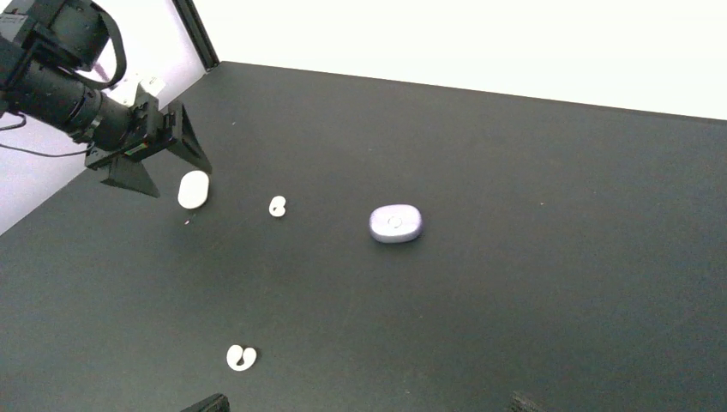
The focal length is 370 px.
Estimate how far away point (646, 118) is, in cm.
51.9
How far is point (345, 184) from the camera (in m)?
0.515
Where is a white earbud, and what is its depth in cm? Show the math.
Location: (236, 354)
Edges: (226, 356), (255, 361)
Apparent size = √((255 − 226)² + (361 − 356)²) = 29 px
True size ≈ 3.1 cm
Depth = focal length × true size / apparent size = 370 × 3.1 / 29 = 39.6 cm
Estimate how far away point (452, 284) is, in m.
0.393
